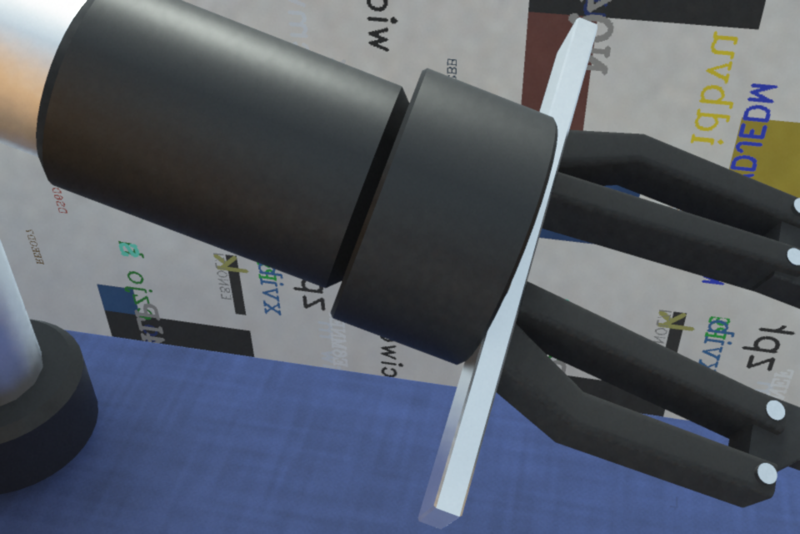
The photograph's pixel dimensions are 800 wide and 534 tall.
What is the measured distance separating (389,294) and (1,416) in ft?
0.701

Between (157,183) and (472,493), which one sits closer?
(157,183)

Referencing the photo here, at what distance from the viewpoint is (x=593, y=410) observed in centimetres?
20.5

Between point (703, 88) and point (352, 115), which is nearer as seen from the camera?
point (352, 115)

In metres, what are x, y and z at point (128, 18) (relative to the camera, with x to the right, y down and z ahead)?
(-0.057, -0.052, 0.201)

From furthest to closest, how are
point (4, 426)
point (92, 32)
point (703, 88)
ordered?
point (703, 88) → point (4, 426) → point (92, 32)

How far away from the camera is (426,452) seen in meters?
0.380

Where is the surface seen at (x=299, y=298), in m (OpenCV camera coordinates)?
(-0.075, 0.023, 0.712)

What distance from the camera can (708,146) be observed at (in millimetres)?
560

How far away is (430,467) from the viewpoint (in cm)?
37.4

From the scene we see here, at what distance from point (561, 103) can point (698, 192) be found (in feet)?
0.135

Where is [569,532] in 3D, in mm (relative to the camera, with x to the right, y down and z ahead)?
(62, 98, 351)

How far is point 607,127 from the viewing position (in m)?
0.566

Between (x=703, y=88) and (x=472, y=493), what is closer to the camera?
(x=472, y=493)

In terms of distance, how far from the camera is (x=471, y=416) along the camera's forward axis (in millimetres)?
198

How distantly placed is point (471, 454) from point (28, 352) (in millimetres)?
224

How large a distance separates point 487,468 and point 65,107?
233 mm

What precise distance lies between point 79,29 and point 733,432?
6.69 inches

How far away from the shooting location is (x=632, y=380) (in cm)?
21.8

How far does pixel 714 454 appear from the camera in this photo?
0.679ft

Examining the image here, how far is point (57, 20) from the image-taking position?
20.3cm

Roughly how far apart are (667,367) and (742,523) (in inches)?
6.75

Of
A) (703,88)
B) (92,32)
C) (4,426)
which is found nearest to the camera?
(92,32)
